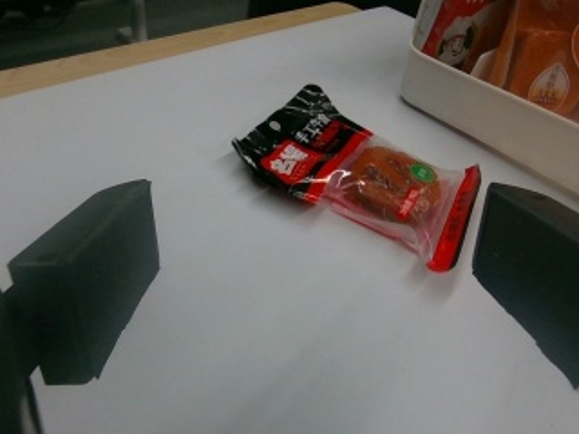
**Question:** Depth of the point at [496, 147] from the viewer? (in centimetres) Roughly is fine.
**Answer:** ~32cm

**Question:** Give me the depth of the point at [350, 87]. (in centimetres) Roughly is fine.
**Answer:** ~37cm

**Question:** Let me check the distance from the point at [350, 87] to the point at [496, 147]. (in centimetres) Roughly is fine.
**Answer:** ~14cm

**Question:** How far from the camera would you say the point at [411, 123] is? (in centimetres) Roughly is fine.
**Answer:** ~34cm

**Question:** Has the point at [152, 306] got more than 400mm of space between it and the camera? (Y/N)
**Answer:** N

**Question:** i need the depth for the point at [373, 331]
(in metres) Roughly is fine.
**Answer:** ~0.20m

